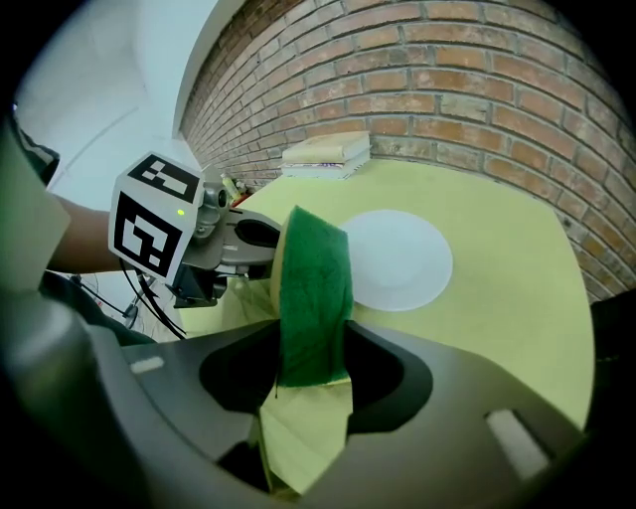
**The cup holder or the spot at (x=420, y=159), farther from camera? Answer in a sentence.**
I can't see the cup holder here.

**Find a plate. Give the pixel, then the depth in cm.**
(x=394, y=259), 17.2 centimeters

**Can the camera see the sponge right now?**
yes

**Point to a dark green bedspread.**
This photo doesn't show any dark green bedspread.

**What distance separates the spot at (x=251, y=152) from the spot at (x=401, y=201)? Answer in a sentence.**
Measured point to point, the spot at (x=251, y=152) and the spot at (x=401, y=201) are 88.1 centimeters apart.

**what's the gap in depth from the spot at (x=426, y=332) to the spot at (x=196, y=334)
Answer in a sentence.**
In this image, the spot at (x=196, y=334) is behind the spot at (x=426, y=332) by roughly 5.3 centimeters.

